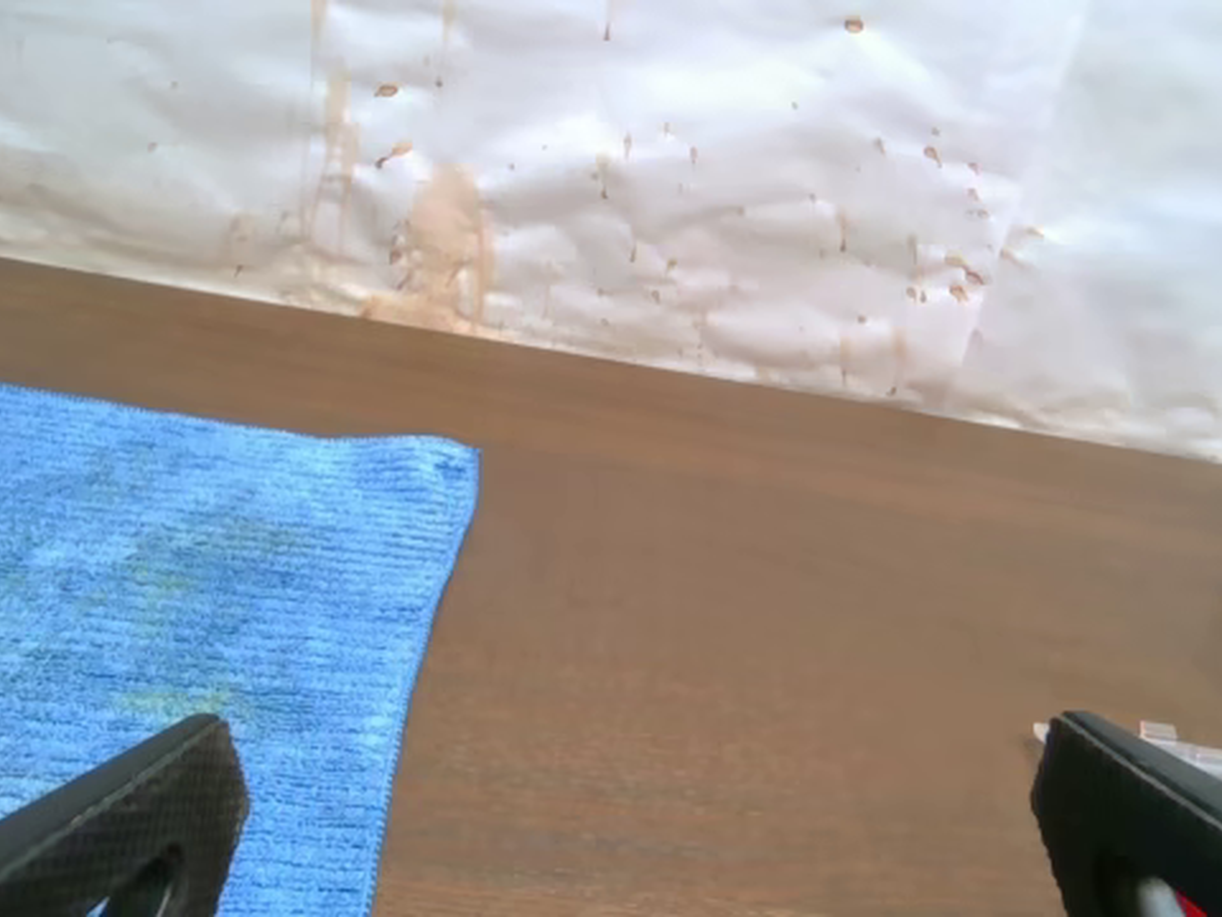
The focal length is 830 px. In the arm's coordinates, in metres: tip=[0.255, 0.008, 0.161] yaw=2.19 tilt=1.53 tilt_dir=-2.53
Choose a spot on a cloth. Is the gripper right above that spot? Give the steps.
Cloth: pixel (77, 612)
Going straight down, the gripper lands: below the image
Error right in the image ≈ -0.193 m
Error up in the image ≈ 0.168 m
Image right, in the arm's axes = (cos(yaw), sin(yaw)) = (cos(2.19), sin(2.19)) = (-0.580, 0.814)
Image up, in the arm's axes = (-sin(yaw), cos(yaw)) = (-0.814, -0.580)
Move = error right · image right + error up · image up = -0.193 · (-0.580, 0.814) + 0.168 · (-0.814, -0.580) = (-0.025, -0.255) m
New position = tip + move = (0.255, 0.008) + (-0.025, -0.255) = (0.230, -0.247) m
Distance to move = √((-0.025)² + (-0.255)²) = 0.256 m
Lined up (within 0.02 m)? 0.256 ≥ 0.02, so no
